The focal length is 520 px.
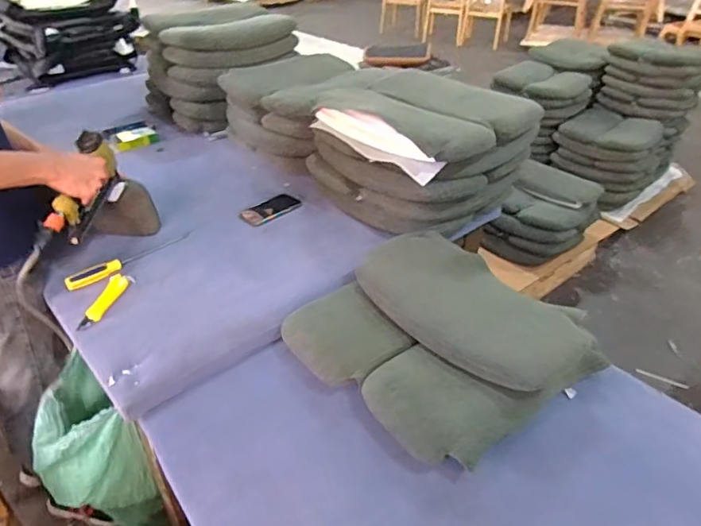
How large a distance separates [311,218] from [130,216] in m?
0.432

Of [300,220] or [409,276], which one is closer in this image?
[409,276]

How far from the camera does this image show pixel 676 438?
87.2 centimetres

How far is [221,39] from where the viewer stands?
167.6cm

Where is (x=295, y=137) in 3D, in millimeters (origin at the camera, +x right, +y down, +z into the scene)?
(-156, -354, 1463)

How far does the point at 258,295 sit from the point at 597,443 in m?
0.685

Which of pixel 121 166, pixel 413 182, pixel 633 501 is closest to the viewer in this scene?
pixel 633 501

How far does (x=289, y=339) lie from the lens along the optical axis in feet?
3.130

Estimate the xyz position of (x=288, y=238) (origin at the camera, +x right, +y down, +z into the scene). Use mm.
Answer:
(-149, -59, 1254)

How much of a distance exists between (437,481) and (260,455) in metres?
0.282

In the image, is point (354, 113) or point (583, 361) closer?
point (583, 361)

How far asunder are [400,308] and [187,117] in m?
1.228

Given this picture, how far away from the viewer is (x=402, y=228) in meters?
1.279

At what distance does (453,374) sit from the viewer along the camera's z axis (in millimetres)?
908

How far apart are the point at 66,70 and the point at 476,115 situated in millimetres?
1867

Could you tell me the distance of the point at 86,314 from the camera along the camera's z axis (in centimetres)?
101.6

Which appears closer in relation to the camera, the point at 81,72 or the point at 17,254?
the point at 17,254

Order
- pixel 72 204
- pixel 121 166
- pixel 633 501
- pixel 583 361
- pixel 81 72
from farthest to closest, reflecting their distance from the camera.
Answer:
pixel 81 72
pixel 121 166
pixel 72 204
pixel 583 361
pixel 633 501

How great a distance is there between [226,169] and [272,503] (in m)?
1.016

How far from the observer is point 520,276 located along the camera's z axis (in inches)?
91.75

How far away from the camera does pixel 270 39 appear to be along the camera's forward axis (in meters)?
1.823

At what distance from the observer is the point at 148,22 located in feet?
5.860

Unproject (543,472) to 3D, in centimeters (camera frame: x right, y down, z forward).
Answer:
(30.6, 33.2, 82.0)
